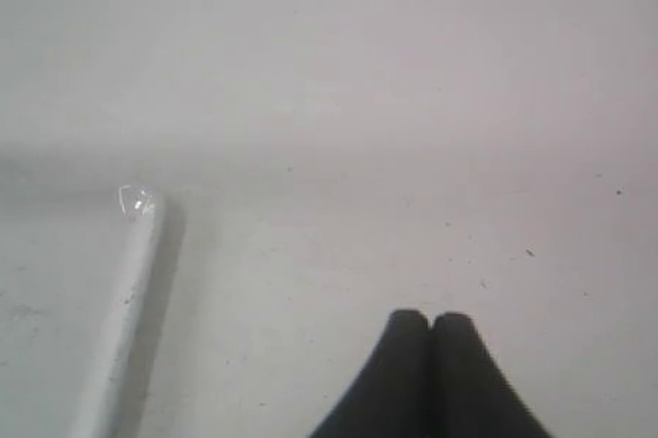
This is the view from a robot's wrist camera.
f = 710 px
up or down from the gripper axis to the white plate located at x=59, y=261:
down
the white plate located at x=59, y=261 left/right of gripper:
left
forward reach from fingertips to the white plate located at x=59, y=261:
22.6 centimeters
